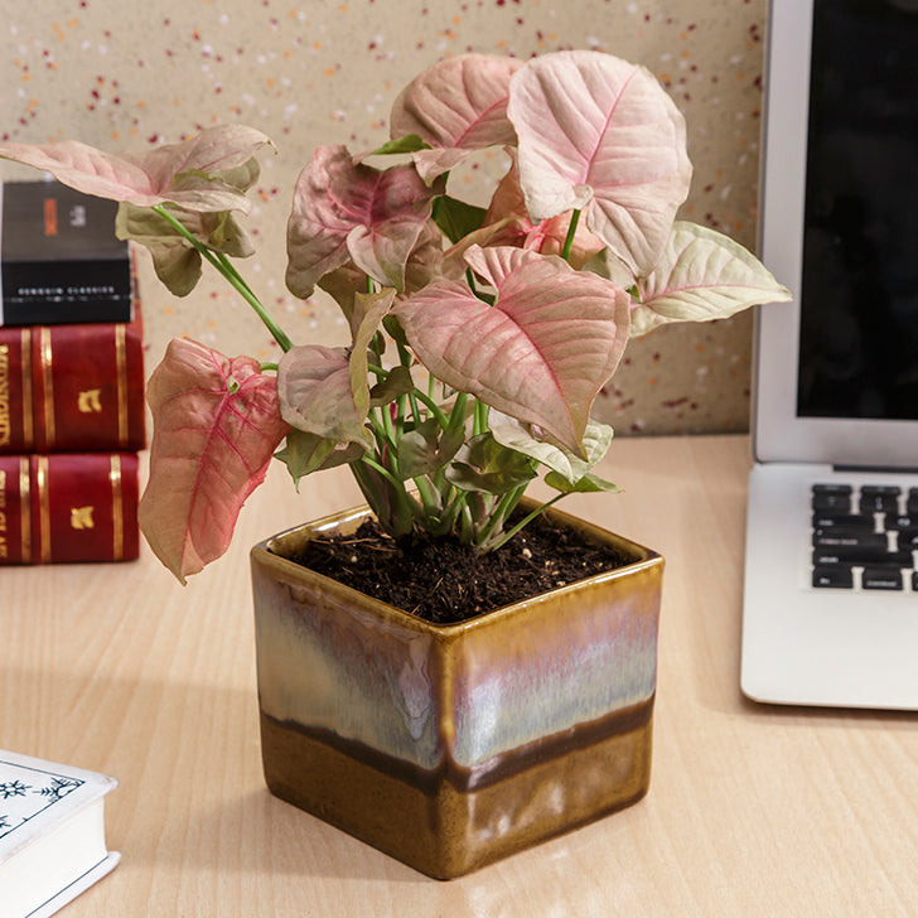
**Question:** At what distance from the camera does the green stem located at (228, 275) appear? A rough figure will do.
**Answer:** 68 cm.

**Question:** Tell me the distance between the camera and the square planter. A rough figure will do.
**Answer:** 66 cm.

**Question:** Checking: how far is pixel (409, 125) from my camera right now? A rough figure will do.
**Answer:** 69 cm.

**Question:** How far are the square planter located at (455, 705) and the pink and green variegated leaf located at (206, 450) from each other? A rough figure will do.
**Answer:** 12 cm.

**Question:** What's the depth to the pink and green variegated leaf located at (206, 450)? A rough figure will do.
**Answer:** 63 cm.

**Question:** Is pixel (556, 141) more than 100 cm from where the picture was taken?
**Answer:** No.

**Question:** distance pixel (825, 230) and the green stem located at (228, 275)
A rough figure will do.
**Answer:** 39 cm.

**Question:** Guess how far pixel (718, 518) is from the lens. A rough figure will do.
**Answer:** 100 cm.

